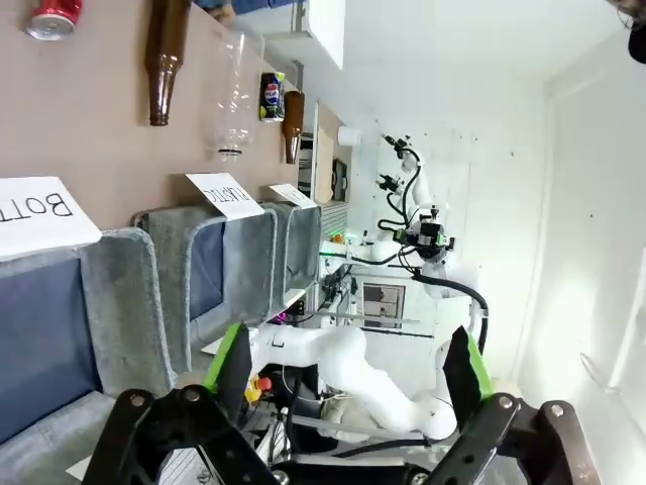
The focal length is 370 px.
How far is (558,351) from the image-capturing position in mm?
2573

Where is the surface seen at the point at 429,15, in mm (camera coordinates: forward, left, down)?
(2262, -790, -1731)

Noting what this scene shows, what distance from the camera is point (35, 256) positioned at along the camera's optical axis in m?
0.28

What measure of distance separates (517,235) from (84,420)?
3.64 metres

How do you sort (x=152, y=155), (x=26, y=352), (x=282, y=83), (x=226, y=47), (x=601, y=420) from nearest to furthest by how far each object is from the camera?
(x=26, y=352) → (x=152, y=155) → (x=226, y=47) → (x=282, y=83) → (x=601, y=420)

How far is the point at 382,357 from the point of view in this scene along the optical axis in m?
3.41

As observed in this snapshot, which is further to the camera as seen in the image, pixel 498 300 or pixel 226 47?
pixel 498 300

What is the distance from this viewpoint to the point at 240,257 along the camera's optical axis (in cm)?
70.0

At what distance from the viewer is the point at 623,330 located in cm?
176.4

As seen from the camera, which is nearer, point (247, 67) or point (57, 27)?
point (57, 27)

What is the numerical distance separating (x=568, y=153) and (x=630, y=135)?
0.92 m

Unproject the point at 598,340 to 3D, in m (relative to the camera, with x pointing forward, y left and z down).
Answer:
(2.035, -1.967, 0.658)

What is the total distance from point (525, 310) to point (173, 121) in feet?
12.03

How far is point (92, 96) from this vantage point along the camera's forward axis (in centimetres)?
33.3

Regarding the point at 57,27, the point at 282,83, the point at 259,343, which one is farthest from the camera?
the point at 259,343

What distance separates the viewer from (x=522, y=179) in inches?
124.46

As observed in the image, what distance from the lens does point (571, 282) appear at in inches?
99.97

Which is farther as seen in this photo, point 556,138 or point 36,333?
point 556,138

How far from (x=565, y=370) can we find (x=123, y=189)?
3.15 m

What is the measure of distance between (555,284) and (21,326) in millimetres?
3480

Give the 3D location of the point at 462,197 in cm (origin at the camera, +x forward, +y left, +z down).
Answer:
(334.6, -134.9, -48.9)

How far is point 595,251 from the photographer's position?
2231mm

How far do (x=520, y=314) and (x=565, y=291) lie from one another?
0.73 m
